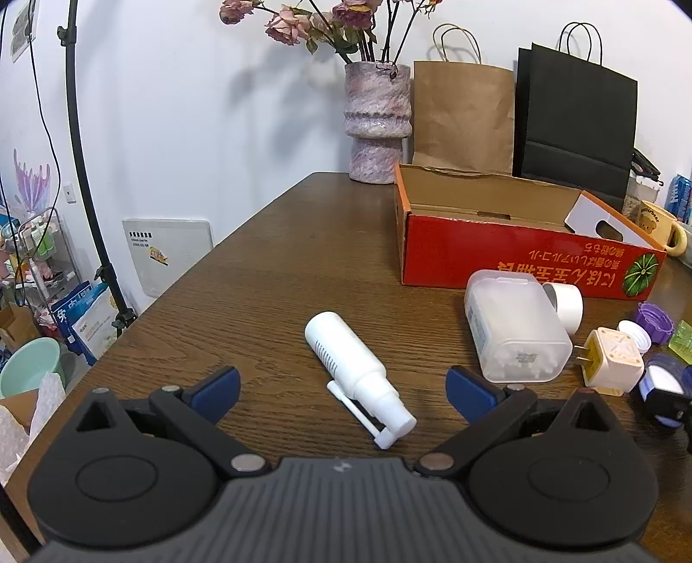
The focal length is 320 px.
(1) How wide is the white bottle at (x=359, y=374) where the fingers would close on it? (in meters)
Solution: 0.034 m.
(2) Find the depth of the black paper bag at (x=575, y=126). (in meters)
Solution: 0.436 m.
